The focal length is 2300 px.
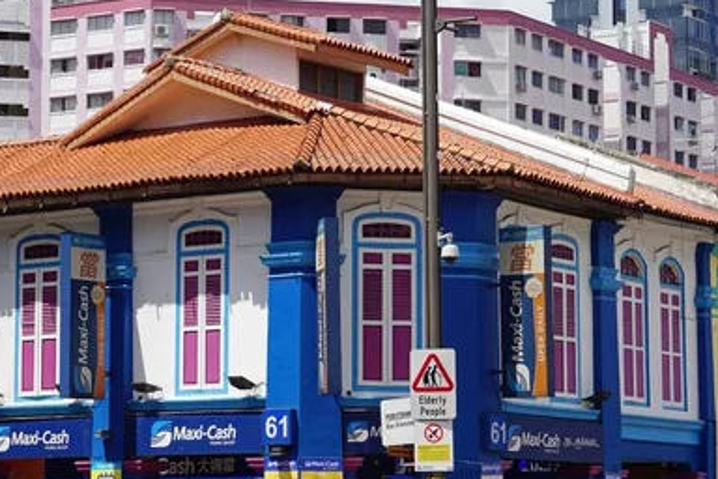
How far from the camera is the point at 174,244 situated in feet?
120

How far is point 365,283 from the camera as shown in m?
35.7

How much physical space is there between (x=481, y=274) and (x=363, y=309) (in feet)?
6.23

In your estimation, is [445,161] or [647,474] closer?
[445,161]

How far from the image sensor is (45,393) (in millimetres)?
37757

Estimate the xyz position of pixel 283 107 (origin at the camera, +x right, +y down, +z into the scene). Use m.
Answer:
(-1.22, -2.13, 37.03)

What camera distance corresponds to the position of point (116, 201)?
3629 centimetres

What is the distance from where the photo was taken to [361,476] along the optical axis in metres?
36.7

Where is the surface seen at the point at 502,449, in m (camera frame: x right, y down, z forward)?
(2.20, 3.23, 35.52)

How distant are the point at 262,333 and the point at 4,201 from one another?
495cm

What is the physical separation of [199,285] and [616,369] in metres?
7.45

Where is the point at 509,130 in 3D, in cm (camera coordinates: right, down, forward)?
(274, -199, 4199)

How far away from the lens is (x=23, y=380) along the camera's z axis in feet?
125

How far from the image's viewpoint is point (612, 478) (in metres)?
38.8

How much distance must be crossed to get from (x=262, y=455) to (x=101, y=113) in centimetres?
722

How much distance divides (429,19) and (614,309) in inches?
583

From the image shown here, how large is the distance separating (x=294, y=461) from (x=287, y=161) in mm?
4529

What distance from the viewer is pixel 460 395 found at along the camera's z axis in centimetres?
3526

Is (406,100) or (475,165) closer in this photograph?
(475,165)

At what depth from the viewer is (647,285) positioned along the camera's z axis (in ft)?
134

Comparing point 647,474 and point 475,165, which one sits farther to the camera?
point 647,474
